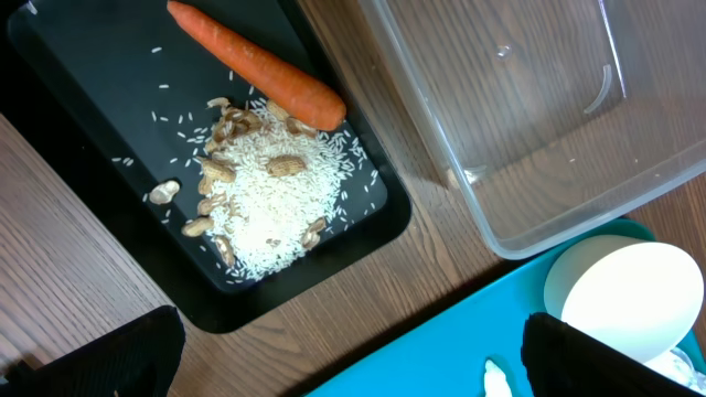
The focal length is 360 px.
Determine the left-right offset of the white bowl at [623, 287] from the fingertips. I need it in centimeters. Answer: 21.6 centimeters right
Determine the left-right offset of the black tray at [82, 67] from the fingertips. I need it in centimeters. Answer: 18.8 centimeters left
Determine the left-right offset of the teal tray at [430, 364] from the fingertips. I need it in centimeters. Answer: 7.3 centimeters right
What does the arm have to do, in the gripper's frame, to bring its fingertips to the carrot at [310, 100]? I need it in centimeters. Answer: 2.9 centimeters left, 2.6 centimeters up and 17.2 centimeters forward
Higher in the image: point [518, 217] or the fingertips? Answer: Point [518, 217]
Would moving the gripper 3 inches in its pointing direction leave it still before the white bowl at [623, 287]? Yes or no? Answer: Yes
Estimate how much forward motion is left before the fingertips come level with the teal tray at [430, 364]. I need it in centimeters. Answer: 16.9 centimeters
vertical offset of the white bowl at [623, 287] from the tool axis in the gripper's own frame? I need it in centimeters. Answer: 11.7 centimeters down
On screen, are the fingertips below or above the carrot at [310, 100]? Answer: Below
